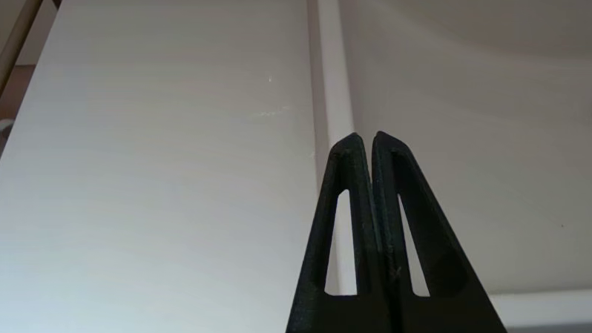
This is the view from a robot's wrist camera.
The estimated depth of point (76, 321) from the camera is 26.1 cm.
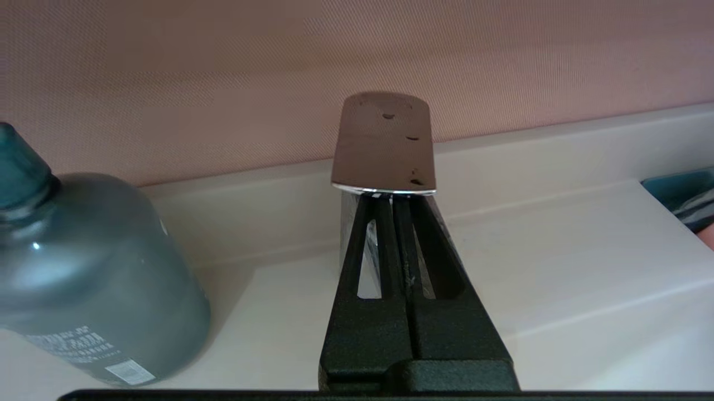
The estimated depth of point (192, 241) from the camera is 27.4 cm.
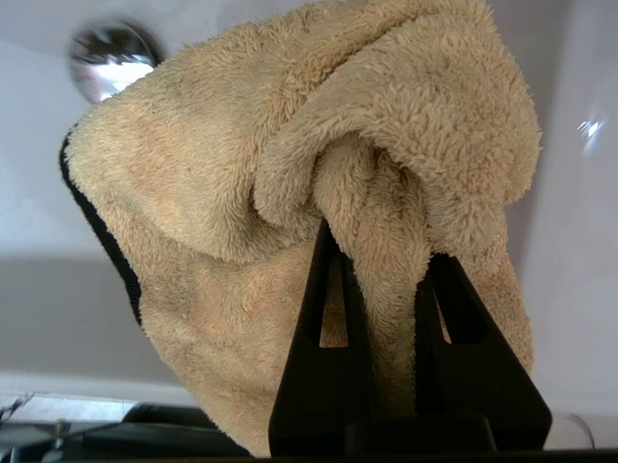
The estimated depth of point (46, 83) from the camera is 35.3 cm.
